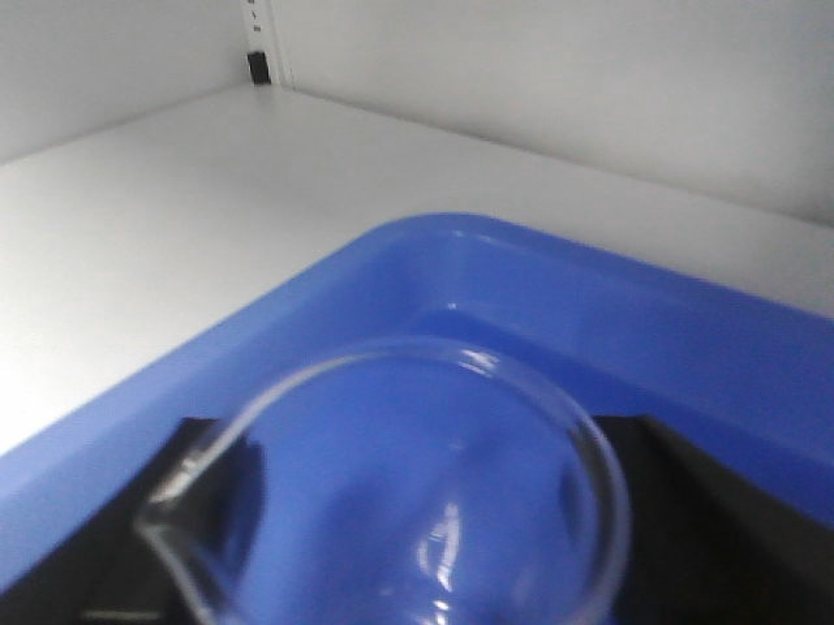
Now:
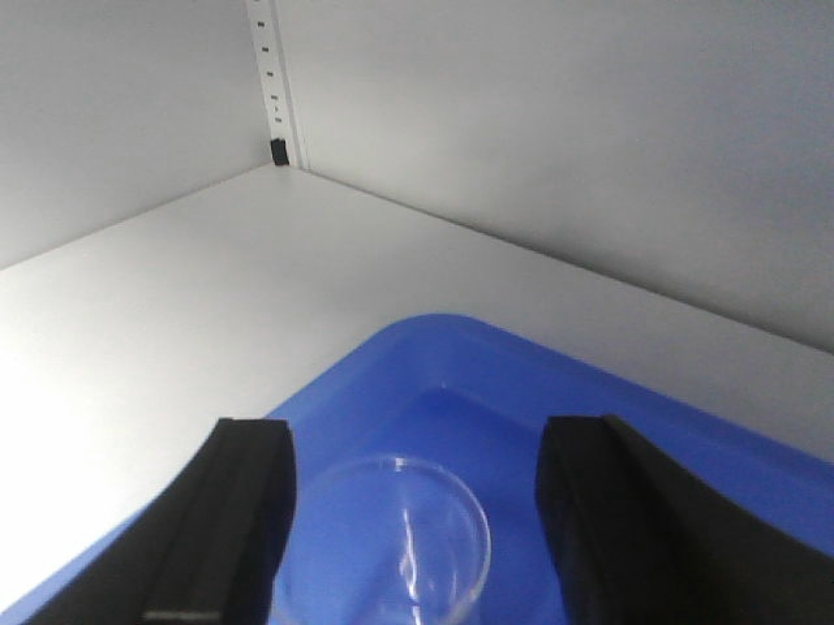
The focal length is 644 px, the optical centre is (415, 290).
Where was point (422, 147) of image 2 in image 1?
[423, 43]
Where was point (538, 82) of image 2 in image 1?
out of view
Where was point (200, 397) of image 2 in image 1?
[140, 324]
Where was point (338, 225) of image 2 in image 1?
[323, 140]
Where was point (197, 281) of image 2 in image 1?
[152, 200]
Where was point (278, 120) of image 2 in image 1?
[256, 28]
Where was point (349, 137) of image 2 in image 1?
[338, 41]
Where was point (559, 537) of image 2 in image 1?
on the gripper
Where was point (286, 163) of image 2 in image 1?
[266, 80]
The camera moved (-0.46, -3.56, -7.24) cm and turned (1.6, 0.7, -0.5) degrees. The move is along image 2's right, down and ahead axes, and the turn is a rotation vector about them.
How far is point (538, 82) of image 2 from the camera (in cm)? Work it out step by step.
In image 1: out of view, so can't triangulate
Estimated depth ≈ 39.2 cm
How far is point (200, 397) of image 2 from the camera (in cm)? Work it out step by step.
In image 1: (140, 324)
Lens distortion: small
With the camera's turn undone = (140, 324) rotated by (-1.6, -0.7, 0.5) degrees = (130, 340)
Disparity in x = 130 - 200 = -70 px
Pixels from centre = 130 - 415 = -285 px
Depth = (focal length · move right - pixels from centre · move ahead) / disparity = (644 · (-0.46) - (-285) · (-7.24)) / (-70) = (-296.24 - 2063.4) / (-70) = -2359.64 / (-70) = 33.7 cm
